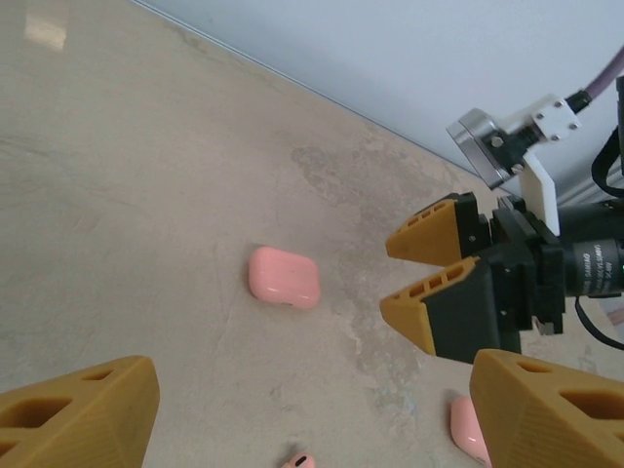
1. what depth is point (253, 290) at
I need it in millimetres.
279 millimetres.
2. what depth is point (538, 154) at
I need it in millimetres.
806 millimetres.
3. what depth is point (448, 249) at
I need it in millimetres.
300 millimetres.
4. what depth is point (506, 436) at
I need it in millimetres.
78 millimetres.
